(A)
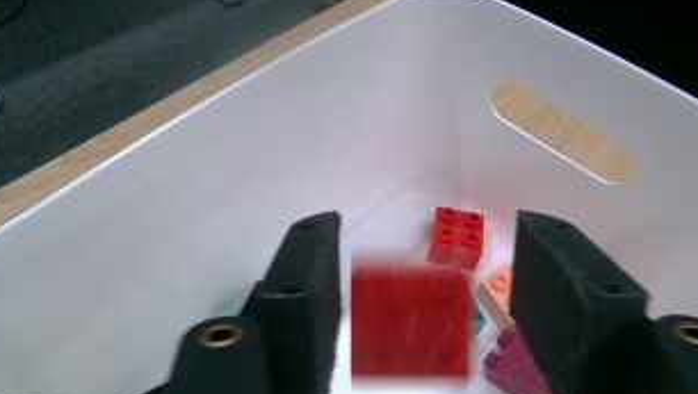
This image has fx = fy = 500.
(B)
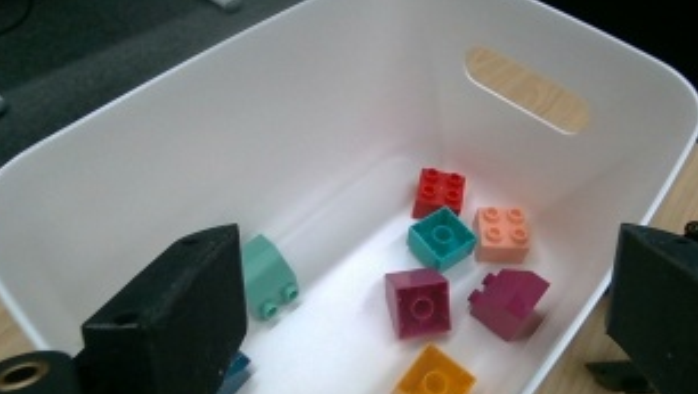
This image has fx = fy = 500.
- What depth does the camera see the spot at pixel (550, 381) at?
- approximately 27.8 cm
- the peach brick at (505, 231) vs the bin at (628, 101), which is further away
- the peach brick
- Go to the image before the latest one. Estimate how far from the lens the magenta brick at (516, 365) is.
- approximately 24.7 cm
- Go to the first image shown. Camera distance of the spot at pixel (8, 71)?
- approximately 141.0 cm
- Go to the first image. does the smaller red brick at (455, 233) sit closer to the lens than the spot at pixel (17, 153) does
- yes
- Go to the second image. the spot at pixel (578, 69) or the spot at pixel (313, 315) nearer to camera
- the spot at pixel (578, 69)
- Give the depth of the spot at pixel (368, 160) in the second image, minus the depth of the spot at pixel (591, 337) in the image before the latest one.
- 29.4 cm
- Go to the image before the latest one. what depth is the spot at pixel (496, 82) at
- approximately 26.5 cm
